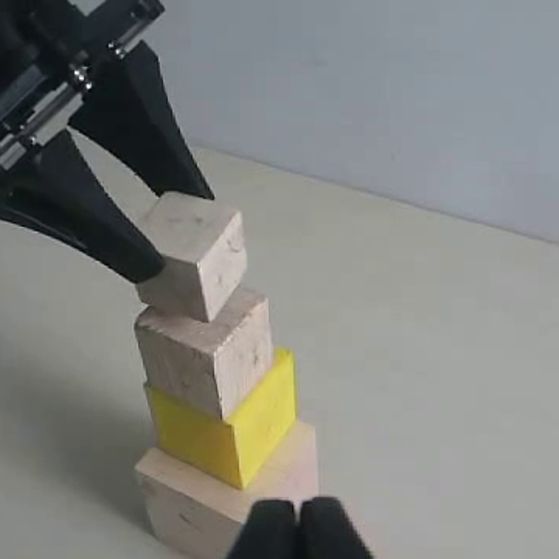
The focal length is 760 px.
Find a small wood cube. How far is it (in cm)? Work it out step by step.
Pixel: (199, 236)
Endpoints: (176, 313), (205, 200)
Apparent span = √((205 − 176)² + (313 − 200)²) = 117 px
Real span ≈ 5.4 cm
Depth = focal length × real span / apparent span = 760 × 5.4 / 117 = 35.1 cm
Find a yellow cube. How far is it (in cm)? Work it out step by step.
Pixel: (230, 449)
Endpoints: (158, 445), (295, 410)
Apparent span = √((295 − 158)² + (445 − 410)²) = 141 px
Real span ≈ 8.3 cm
Depth = focal length × real span / apparent span = 760 × 8.3 / 141 = 44.7 cm
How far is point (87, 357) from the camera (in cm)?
64.5
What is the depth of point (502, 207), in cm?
71.8
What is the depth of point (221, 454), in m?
0.422
